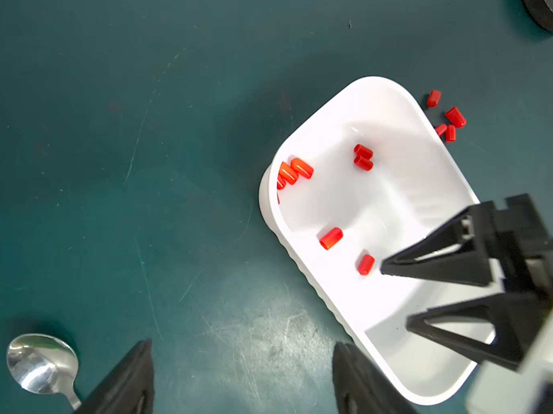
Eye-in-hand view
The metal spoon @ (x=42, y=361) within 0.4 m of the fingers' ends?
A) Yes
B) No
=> A
